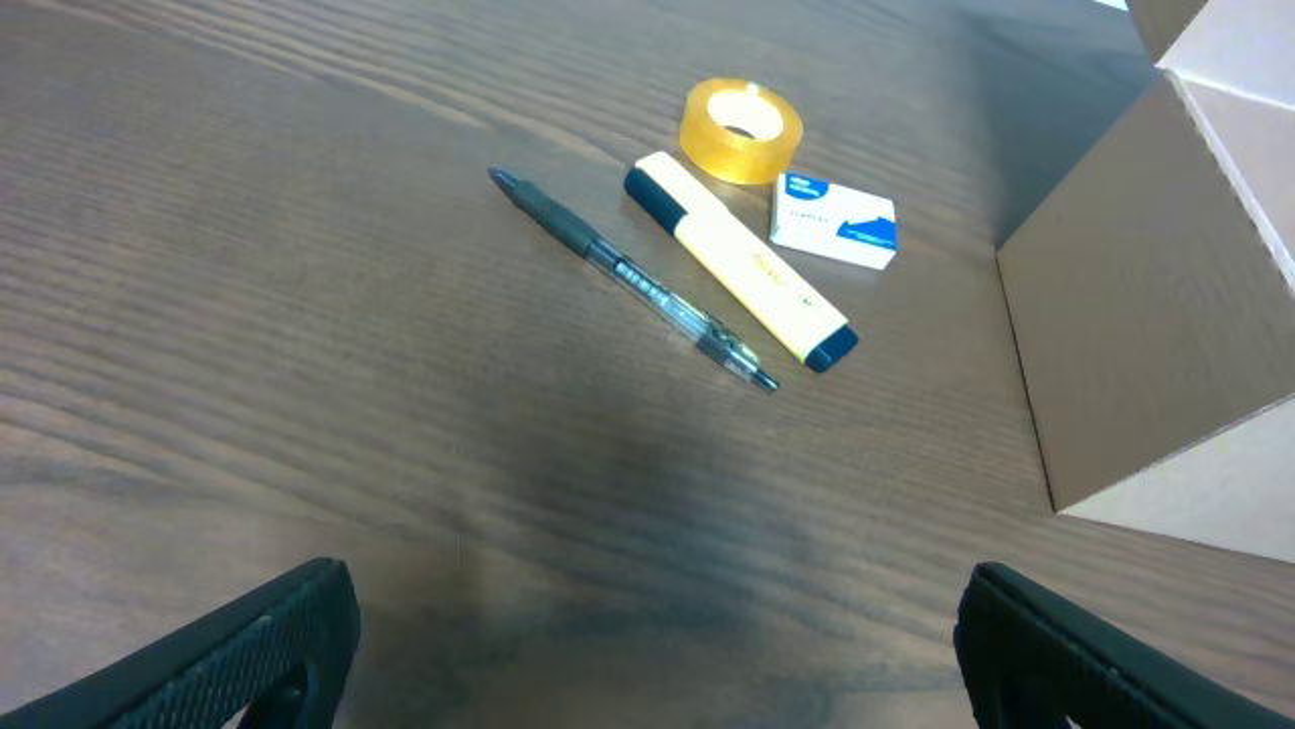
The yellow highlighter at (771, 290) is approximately 2.3 cm in width.
